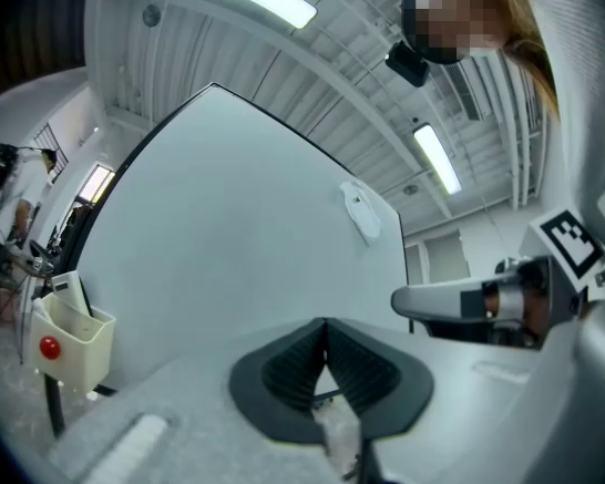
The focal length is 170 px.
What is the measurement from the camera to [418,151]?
1.512 meters

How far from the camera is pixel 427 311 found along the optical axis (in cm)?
10.5

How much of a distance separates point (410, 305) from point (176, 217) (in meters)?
0.392

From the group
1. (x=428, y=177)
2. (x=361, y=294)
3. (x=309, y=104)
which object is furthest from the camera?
(x=428, y=177)

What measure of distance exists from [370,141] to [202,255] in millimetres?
1940

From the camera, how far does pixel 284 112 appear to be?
4.727 feet

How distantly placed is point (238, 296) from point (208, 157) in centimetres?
33.0

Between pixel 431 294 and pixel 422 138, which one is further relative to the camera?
pixel 422 138

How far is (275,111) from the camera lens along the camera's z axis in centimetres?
143.8

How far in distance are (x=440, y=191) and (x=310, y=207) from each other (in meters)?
2.556

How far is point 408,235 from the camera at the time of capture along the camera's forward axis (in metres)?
2.975

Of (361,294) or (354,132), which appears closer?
(361,294)

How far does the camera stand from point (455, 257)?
2.209m

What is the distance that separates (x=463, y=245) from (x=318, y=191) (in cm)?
295.0

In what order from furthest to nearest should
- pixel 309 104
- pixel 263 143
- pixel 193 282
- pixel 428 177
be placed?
pixel 428 177 → pixel 309 104 → pixel 263 143 → pixel 193 282

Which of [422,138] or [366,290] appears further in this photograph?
[422,138]

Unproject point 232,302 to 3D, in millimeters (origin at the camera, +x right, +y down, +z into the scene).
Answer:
(-141, 122, 314)

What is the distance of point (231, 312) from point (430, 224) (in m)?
3.309

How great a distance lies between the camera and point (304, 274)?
43.0 centimetres

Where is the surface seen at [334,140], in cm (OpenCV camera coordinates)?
(33.8, -113.7, 165.1)

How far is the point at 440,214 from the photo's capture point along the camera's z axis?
2353 mm

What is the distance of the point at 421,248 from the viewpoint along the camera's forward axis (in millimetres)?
2725

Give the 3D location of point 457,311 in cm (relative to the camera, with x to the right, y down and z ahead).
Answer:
(10.8, 5.1, 8.6)
